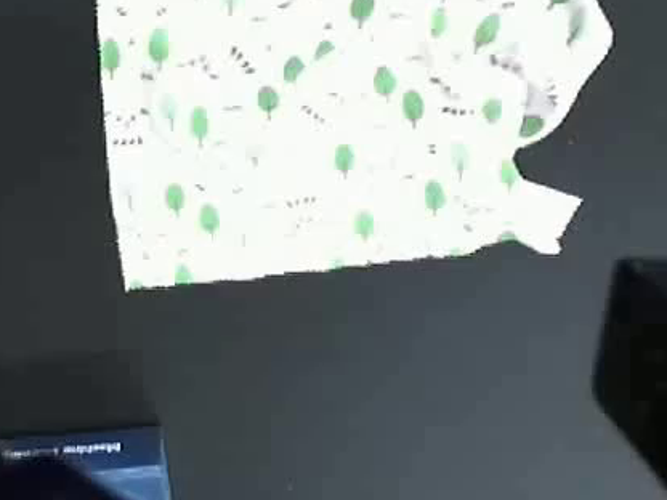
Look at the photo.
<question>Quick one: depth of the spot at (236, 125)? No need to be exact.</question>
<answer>0.65 metres.</answer>
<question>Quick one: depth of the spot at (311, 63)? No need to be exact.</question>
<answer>0.64 metres.</answer>
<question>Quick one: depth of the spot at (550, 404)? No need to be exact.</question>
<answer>0.78 metres.</answer>
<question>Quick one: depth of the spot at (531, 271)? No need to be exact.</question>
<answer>0.73 metres.</answer>
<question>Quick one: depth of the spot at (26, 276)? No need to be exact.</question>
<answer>0.68 metres.</answer>
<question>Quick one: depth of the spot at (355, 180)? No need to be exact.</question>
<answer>0.68 metres.</answer>
